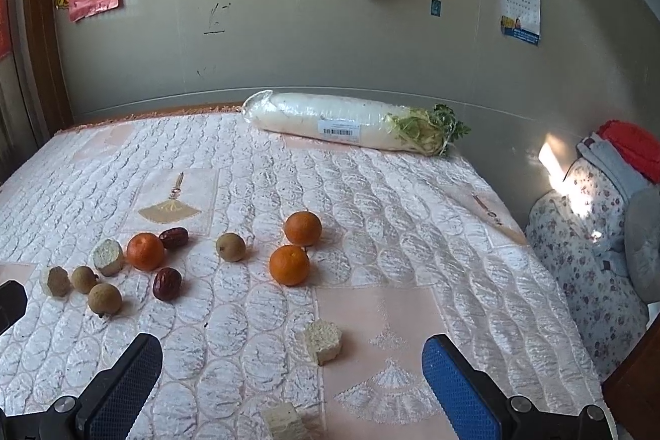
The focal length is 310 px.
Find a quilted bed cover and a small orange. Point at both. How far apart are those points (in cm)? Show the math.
Quilted bed cover: at (420, 251), depth ≈ 27.4 cm
Small orange: at (289, 265), depth ≈ 23.7 cm
Difference in the image plane ≈ 12.5 cm
Depth difference = 27.4 - 23.7 = 3.7 cm
Straight-line distance = √(difference in the image plane² + depth difference²) = √(12.5² + 3.7²) = 13.0 cm
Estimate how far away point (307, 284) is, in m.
0.250
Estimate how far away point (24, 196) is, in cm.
36.5
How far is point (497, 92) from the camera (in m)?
0.703
